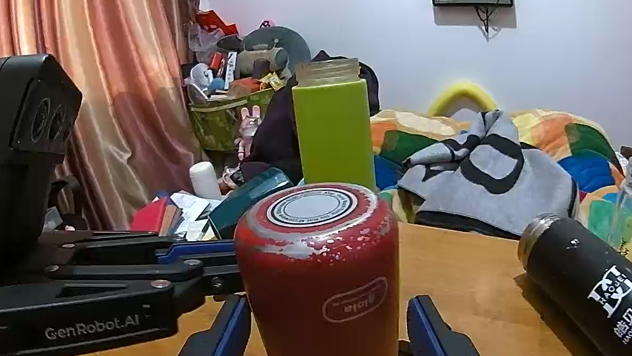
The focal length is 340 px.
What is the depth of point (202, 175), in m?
1.031
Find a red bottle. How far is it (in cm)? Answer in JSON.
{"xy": [319, 248], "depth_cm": 9.8}
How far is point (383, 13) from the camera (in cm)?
152.1
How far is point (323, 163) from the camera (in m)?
0.271
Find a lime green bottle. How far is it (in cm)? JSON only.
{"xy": [331, 96], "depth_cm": 24.1}
